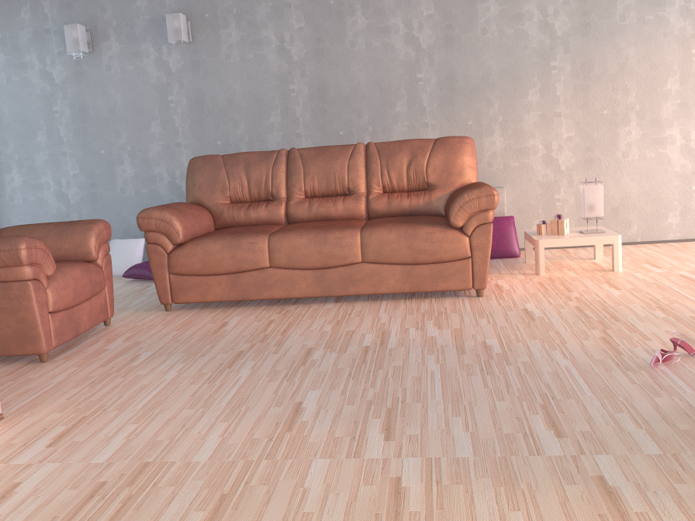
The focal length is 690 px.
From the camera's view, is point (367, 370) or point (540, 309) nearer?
point (367, 370)

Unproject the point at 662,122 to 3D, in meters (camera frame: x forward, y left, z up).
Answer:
(5.42, -2.47, 1.08)

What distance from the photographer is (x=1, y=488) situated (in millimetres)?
1998

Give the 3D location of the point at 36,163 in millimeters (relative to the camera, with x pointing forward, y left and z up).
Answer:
(6030, 2751, 862)

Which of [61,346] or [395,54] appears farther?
[395,54]

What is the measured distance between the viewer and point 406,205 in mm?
4578

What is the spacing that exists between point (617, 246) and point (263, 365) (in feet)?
8.72

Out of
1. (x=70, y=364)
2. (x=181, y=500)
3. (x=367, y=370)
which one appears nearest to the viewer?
(x=181, y=500)

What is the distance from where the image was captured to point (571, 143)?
5.52 meters

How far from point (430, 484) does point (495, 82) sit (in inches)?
169

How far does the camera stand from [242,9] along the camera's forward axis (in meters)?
5.63

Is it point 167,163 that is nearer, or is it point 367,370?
point 367,370

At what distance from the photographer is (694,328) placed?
3.12 meters

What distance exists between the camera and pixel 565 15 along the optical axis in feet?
17.6

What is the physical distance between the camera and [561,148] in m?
5.53

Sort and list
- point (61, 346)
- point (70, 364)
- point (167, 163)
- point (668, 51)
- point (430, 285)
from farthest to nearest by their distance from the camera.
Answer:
point (167, 163) → point (668, 51) → point (430, 285) → point (61, 346) → point (70, 364)

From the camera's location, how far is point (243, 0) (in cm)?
561

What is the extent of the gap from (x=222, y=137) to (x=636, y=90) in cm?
336

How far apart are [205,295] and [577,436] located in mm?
2661

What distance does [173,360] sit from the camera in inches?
126

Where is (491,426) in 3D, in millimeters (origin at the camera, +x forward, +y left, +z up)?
(2197, -456, -527)

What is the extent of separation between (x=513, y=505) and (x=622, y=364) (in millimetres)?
1215

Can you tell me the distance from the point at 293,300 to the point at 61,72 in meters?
3.22
